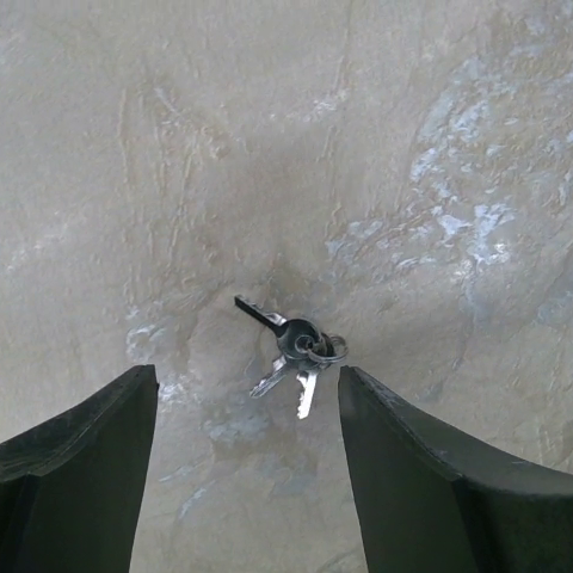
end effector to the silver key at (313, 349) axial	2.4cm
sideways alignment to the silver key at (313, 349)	2.2cm to the right
